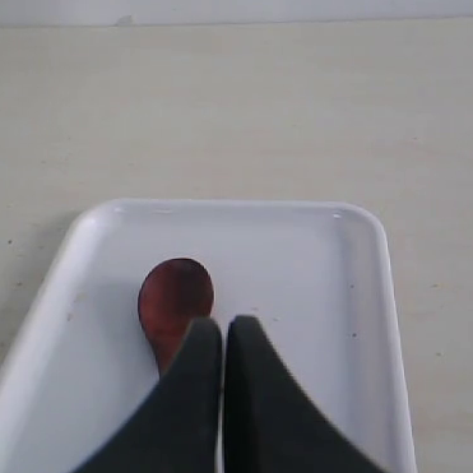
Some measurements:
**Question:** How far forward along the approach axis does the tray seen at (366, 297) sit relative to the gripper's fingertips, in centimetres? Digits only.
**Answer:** 20.7

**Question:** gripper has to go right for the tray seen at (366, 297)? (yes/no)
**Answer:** yes

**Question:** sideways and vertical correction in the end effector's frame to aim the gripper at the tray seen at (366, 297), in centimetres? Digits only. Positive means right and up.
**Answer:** [7.9, -10.5]

